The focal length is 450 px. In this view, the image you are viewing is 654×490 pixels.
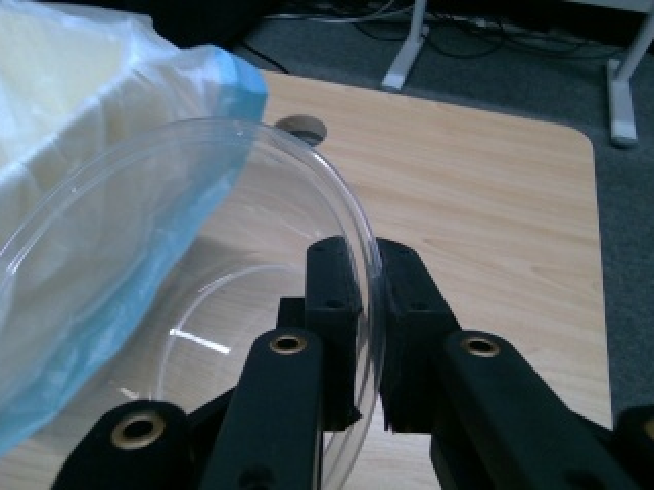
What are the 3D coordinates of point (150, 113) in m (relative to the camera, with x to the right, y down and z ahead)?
(-0.082, -0.061, 0.205)

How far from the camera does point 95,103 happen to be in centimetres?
18.1

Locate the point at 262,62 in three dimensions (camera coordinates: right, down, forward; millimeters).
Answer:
(-242, -683, 1651)

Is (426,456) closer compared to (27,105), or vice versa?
(426,456)

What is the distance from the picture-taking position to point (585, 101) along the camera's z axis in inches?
60.54

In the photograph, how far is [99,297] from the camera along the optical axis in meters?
0.20

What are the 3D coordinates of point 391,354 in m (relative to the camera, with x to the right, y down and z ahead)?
(0.012, 0.020, 0.081)

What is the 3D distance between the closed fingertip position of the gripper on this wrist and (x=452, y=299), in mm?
197

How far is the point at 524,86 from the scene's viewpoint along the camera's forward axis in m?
1.58

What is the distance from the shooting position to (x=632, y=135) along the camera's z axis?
4.486 feet

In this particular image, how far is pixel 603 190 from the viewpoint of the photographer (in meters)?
1.28

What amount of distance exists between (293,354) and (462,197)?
1.012 feet

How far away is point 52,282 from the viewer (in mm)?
178

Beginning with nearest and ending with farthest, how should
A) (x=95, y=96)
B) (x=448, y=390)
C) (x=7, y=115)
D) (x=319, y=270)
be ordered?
(x=448, y=390), (x=319, y=270), (x=95, y=96), (x=7, y=115)

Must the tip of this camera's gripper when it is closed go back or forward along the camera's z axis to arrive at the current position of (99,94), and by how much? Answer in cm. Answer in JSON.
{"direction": "forward", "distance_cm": 7.1}

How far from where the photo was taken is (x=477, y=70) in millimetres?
1640

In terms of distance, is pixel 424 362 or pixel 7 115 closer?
pixel 424 362

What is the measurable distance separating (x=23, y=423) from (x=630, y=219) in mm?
1417

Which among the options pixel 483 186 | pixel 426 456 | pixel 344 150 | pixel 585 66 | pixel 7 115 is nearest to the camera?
pixel 426 456

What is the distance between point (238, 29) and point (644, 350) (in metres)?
1.63

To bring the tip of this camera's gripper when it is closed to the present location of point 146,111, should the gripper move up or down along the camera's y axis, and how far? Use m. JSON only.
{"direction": "up", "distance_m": 0.068}

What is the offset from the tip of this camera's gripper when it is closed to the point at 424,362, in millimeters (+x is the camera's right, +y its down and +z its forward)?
(10, 14, -35)

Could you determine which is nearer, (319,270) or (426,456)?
(319,270)

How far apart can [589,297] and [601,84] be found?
165.1 cm

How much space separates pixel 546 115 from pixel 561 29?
0.59 metres

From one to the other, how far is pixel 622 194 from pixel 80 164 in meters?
1.45

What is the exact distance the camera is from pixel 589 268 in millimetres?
310
